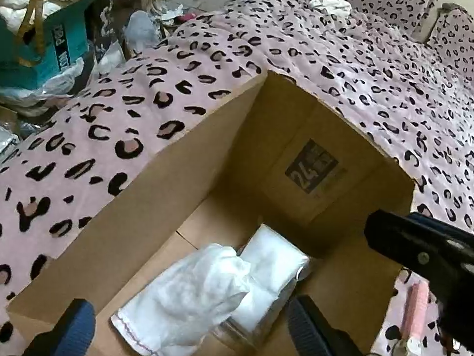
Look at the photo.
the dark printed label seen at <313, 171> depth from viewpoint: 9.4 in
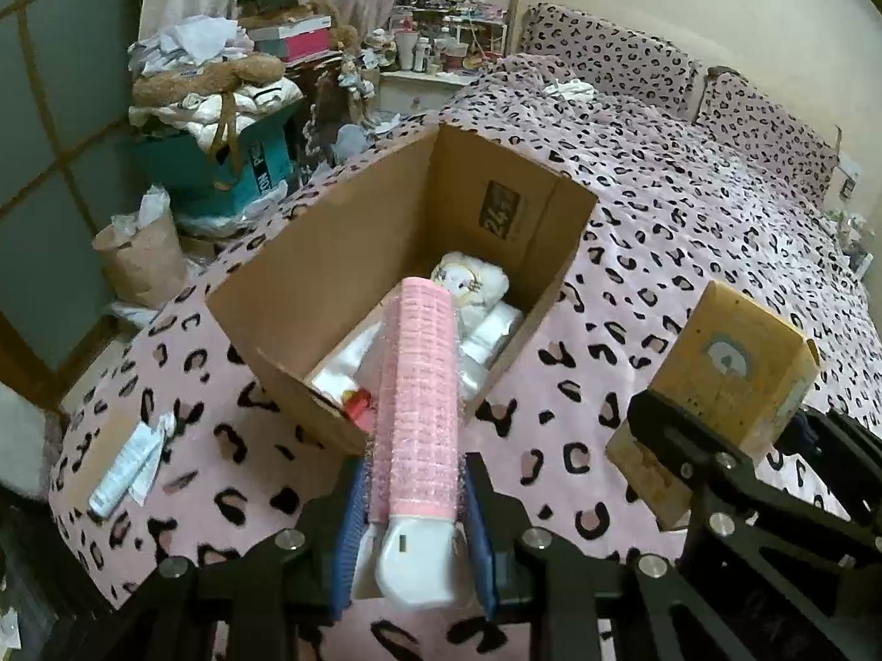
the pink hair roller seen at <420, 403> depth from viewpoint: 4.4 in
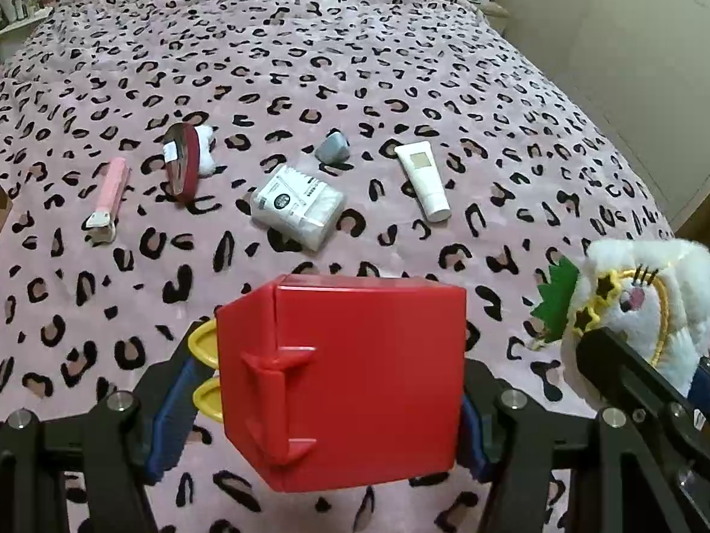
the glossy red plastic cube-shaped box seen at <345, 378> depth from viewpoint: 2.9 in
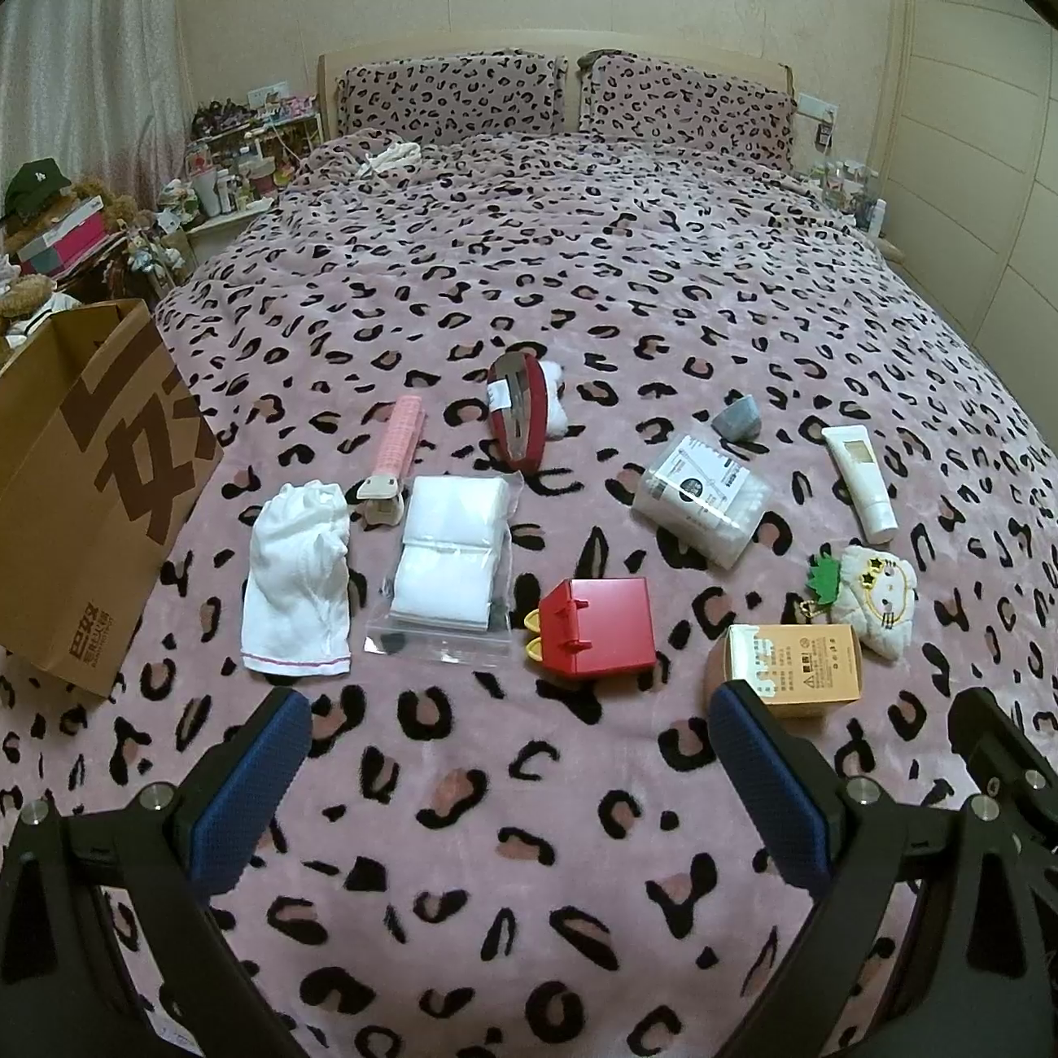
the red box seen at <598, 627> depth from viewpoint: 10.1 in
